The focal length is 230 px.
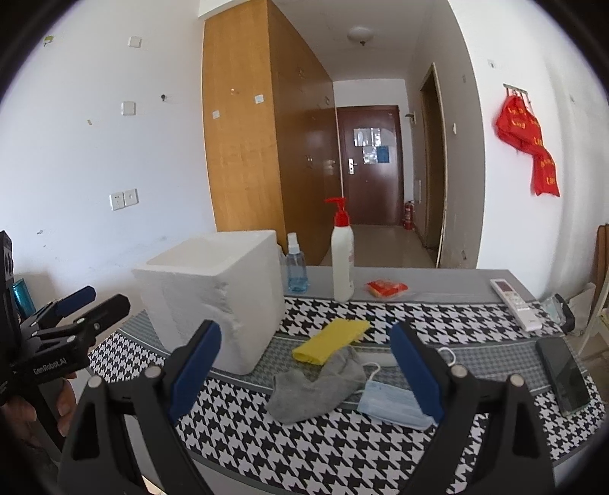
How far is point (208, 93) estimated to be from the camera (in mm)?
1291

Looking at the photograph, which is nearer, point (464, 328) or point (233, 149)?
point (464, 328)

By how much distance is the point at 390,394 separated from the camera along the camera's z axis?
0.21 metres

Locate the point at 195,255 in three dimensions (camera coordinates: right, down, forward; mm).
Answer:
(-201, -7, 397)

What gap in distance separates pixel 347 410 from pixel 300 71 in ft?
7.72

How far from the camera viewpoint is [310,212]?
2052 mm

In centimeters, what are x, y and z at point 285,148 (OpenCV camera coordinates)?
(-13.6, -75.9, 146.9)

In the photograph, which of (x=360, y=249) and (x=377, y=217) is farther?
(x=377, y=217)

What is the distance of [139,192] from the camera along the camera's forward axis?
39.59 inches

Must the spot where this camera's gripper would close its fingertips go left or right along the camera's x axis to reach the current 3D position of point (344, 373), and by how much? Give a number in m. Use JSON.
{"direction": "right", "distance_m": 0.047}

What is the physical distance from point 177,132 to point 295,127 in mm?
886

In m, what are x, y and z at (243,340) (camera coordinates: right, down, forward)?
(-0.077, 0.102, 0.272)

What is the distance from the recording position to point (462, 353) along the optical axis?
26.8 centimetres

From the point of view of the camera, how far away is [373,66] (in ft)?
7.76

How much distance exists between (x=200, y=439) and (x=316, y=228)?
2.17m

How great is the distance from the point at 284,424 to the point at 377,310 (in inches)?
10.36

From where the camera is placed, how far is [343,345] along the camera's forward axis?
0.29m

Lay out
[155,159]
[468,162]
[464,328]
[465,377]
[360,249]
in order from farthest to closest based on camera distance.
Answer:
[360,249]
[468,162]
[155,159]
[464,328]
[465,377]

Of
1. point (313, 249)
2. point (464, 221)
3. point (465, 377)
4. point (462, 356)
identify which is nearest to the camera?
point (465, 377)

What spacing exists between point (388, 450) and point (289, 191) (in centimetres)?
157.5

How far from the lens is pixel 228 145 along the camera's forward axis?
1.42m

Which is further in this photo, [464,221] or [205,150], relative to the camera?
[205,150]

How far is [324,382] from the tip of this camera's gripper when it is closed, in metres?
0.16

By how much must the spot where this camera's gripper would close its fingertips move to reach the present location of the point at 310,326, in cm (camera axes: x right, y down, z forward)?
(0.9, 7.8, 25.9)

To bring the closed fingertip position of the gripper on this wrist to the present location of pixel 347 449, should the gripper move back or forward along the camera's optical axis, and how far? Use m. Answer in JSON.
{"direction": "forward", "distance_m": 0.048}

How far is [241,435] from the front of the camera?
0.20m

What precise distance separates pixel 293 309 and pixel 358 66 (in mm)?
3500
